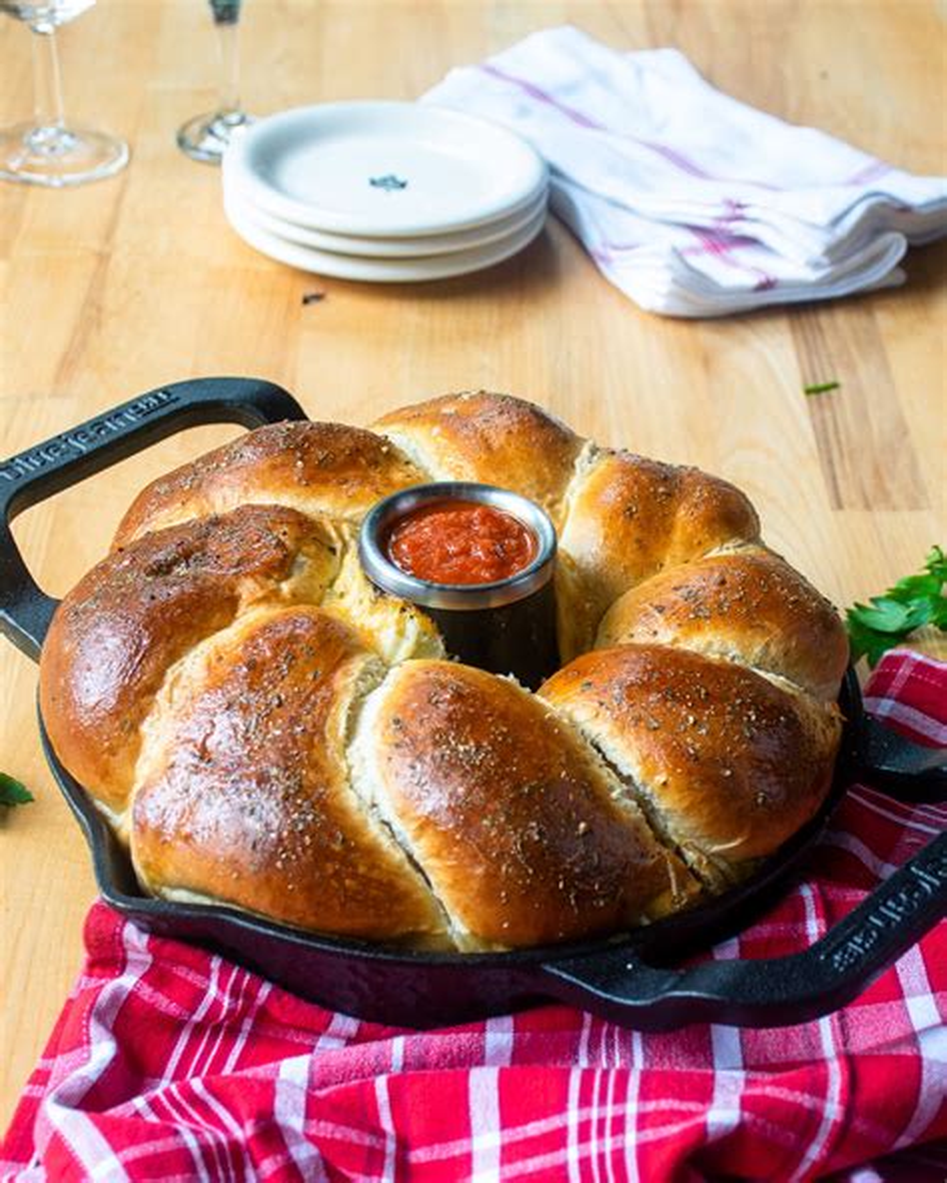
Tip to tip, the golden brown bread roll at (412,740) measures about 26.9 centimeters.
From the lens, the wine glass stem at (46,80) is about 148.6 centimeters away.
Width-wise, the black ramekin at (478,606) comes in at 5.5 centimeters.
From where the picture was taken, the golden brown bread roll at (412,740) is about 86.9 centimeters away.
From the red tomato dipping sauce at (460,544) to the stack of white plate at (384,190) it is 48.7 centimeters.
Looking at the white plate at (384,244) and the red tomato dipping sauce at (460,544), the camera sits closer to the red tomato dipping sauce.
